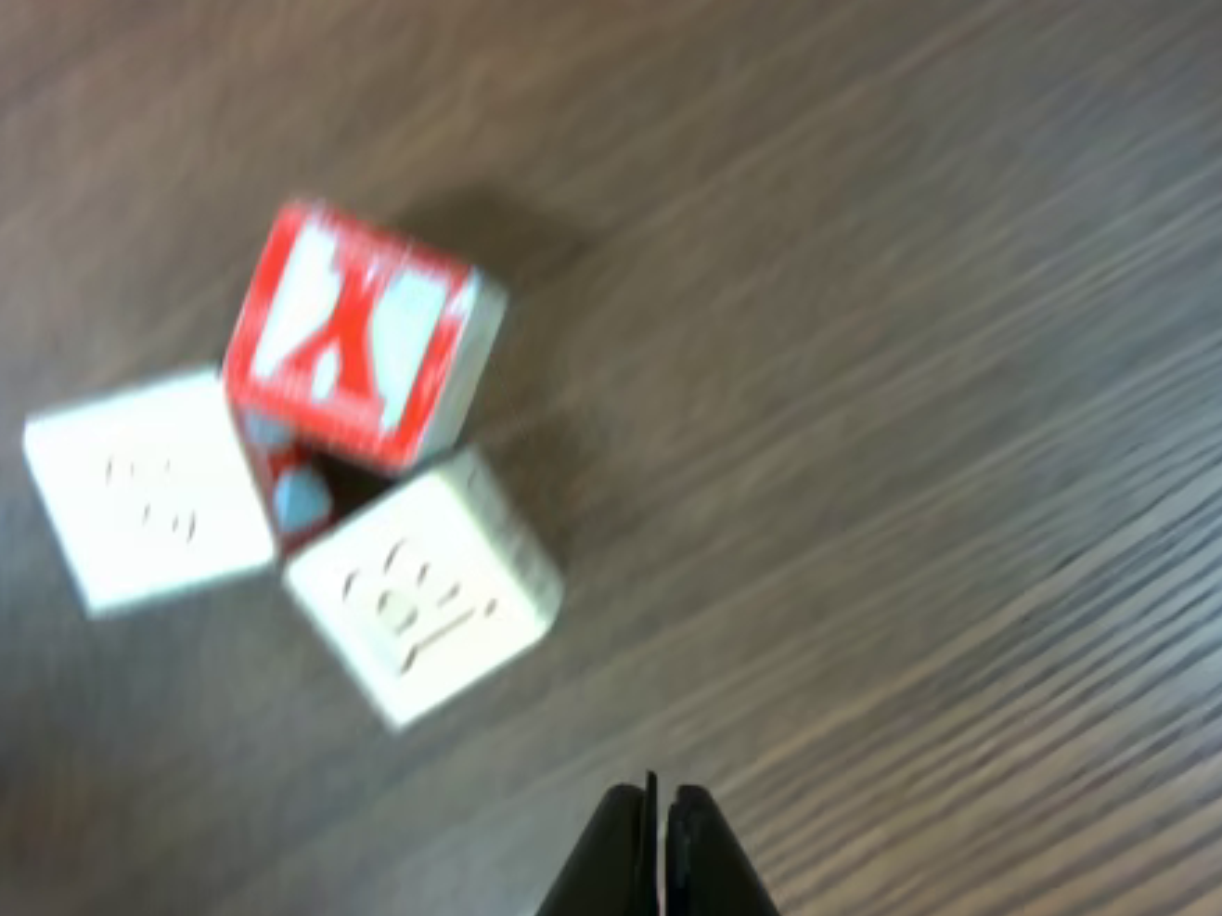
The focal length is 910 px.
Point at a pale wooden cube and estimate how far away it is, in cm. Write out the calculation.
Location: (132, 455)
Edges: (116, 394), (182, 593)
Size in pixels = √((182 − 116)² + (593 − 394)²) = 210 px
Real size ≈ 3.0 cm
Depth = focal length × real size / size in pixels = 910 × 3.0 / 210 = 13.0 cm
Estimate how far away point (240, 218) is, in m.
0.155
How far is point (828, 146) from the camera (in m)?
0.156
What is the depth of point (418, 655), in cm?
13.6
